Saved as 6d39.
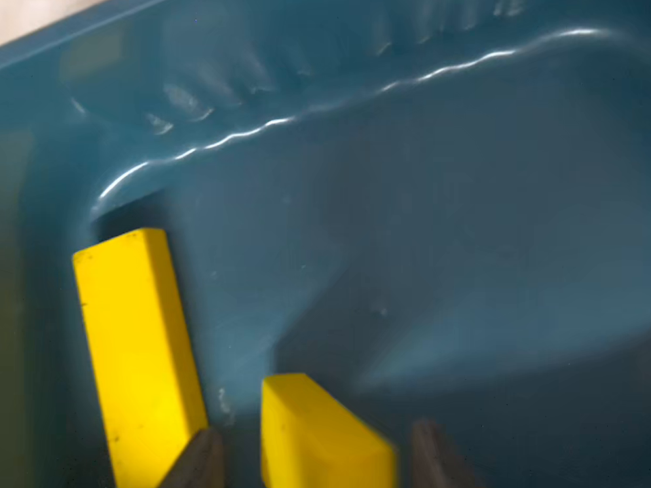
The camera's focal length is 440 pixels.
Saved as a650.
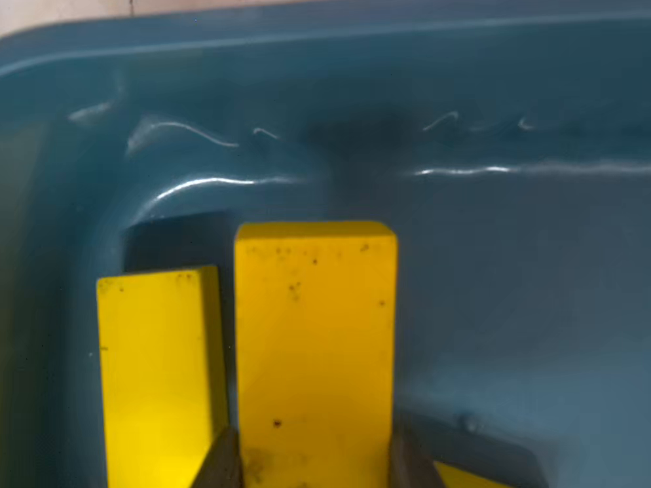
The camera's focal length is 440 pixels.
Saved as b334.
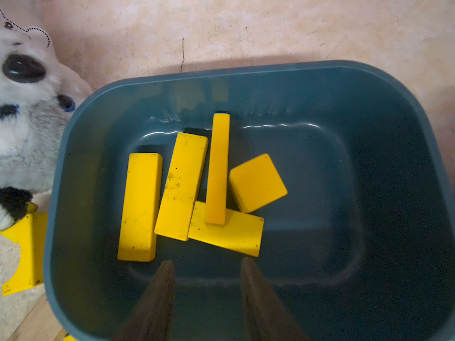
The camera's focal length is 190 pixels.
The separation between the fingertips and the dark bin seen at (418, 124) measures 15 cm.
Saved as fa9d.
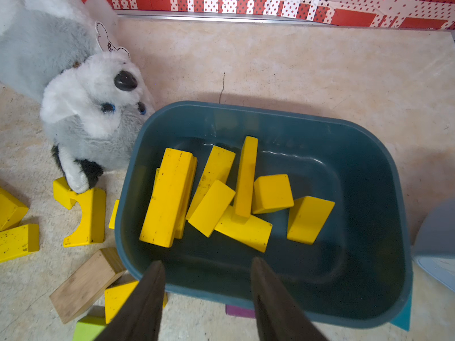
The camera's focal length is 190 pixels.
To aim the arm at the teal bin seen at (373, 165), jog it 17 cm to the right and 1 cm up.
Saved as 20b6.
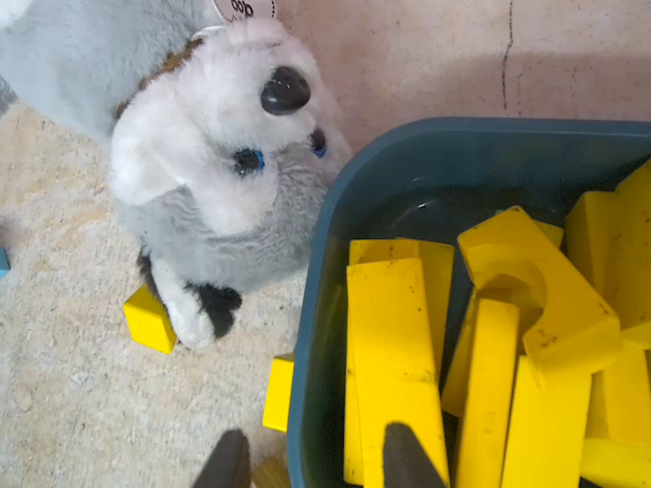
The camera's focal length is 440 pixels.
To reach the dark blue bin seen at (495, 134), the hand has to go right.
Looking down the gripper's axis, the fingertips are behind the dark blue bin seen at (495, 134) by 10 cm.
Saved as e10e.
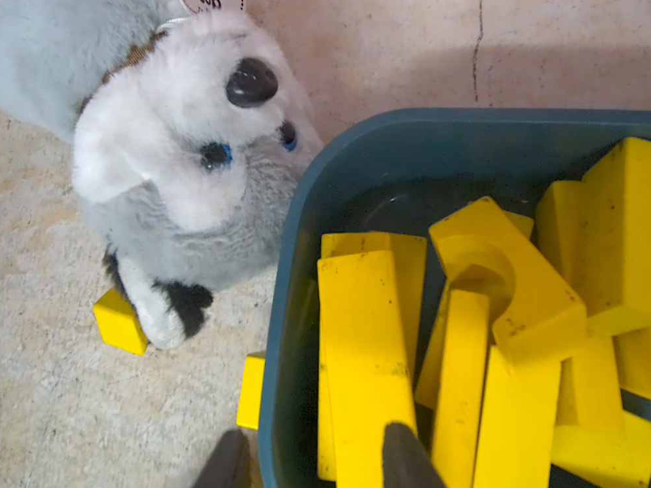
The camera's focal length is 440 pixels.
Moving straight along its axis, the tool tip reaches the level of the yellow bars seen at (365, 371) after 6 cm.
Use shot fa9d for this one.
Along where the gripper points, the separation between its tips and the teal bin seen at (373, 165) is 11 cm.
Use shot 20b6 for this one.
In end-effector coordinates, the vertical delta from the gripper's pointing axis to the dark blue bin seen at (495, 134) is 4 cm up.
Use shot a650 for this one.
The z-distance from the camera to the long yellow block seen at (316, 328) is 8 cm.
